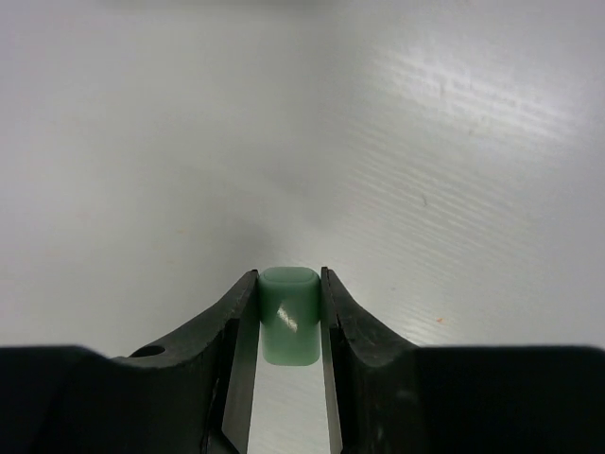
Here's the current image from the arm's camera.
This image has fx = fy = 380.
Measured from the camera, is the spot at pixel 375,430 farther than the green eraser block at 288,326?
No
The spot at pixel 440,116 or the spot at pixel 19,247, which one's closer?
spot at pixel 440,116
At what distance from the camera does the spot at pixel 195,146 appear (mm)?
224
